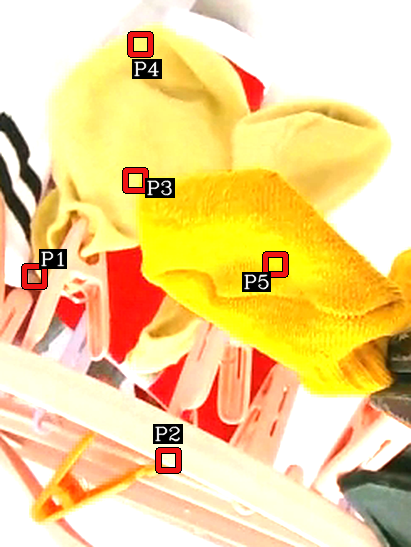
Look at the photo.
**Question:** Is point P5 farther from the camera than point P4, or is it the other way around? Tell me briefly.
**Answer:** Point P4.

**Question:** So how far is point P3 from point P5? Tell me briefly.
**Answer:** Estimated: 14.9 cm.

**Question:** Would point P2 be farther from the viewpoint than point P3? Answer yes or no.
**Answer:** No.

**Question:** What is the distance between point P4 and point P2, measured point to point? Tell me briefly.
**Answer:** About 17.6 cm, straight-line.

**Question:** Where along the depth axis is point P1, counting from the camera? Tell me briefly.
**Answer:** 29.8 cm or so.

